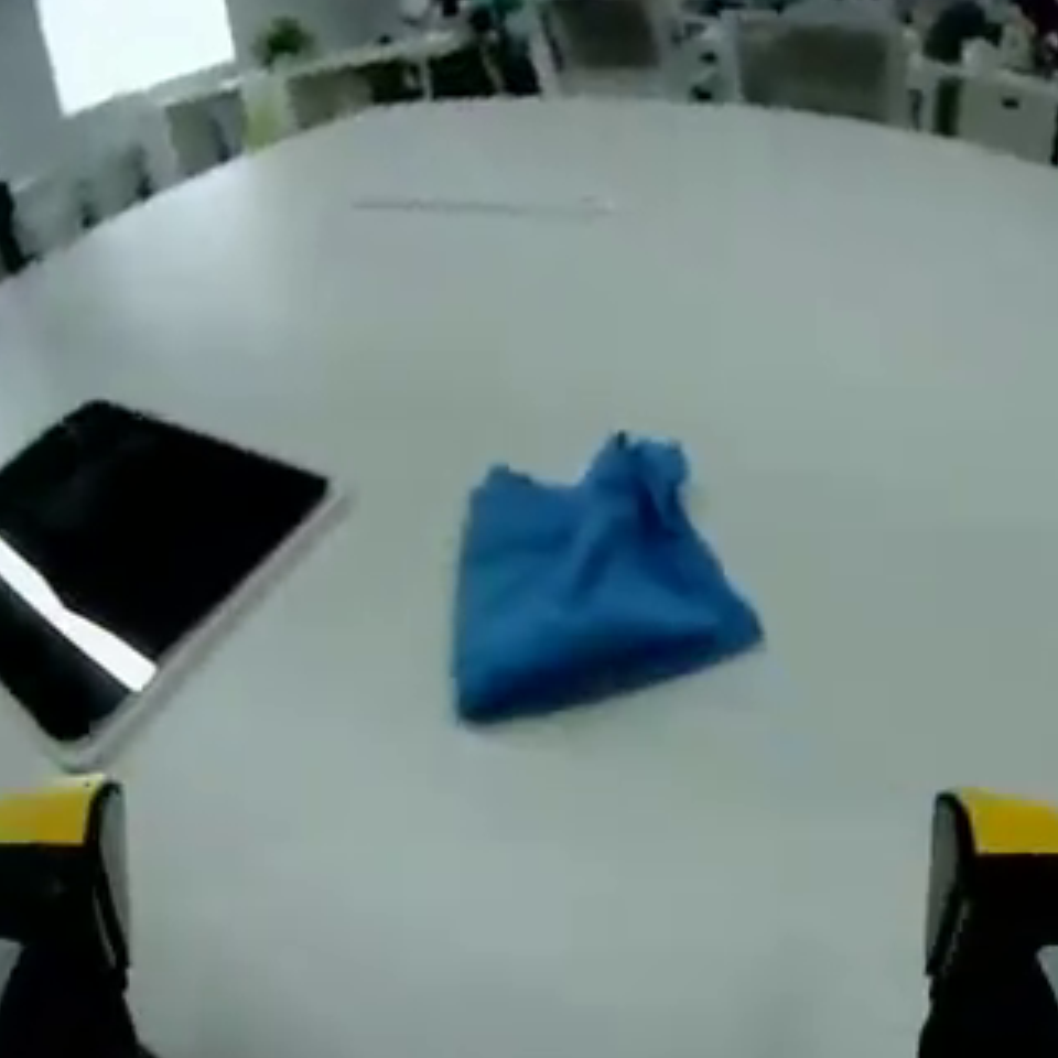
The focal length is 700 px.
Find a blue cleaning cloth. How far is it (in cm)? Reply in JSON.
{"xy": [596, 593], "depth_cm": 21.4}
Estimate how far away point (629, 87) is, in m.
1.932
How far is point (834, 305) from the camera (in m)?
0.382
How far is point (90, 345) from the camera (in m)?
0.483
